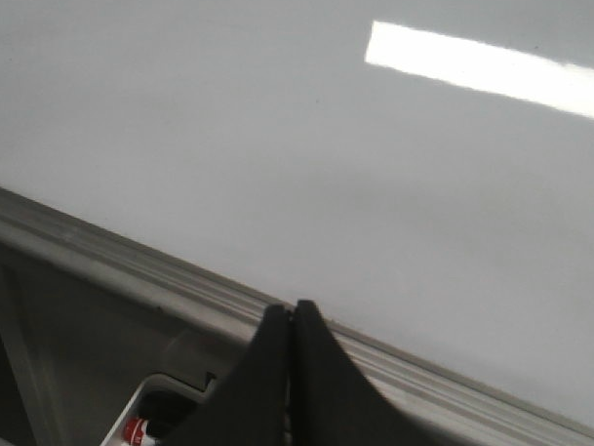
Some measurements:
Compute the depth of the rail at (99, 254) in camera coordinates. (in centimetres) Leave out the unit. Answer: 17.7
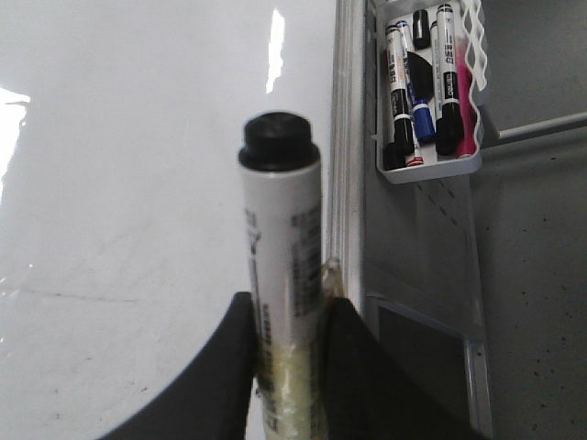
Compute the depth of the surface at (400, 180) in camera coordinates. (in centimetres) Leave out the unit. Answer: 40.7
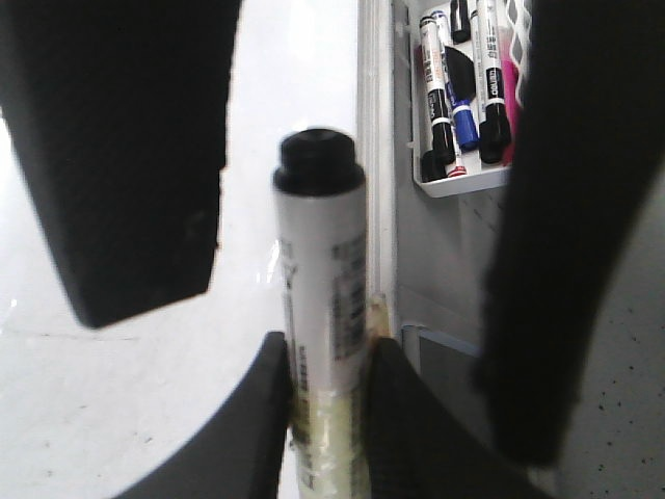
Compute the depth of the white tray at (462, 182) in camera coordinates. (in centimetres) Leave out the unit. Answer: 40.3
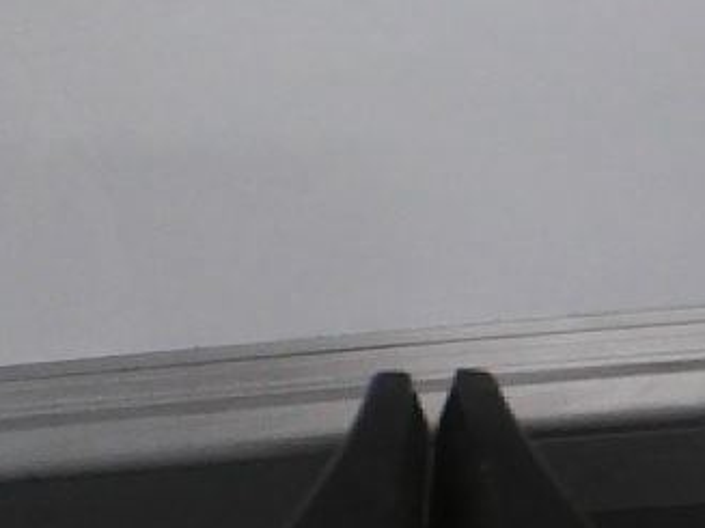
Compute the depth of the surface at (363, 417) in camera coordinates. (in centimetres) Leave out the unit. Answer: 10.2
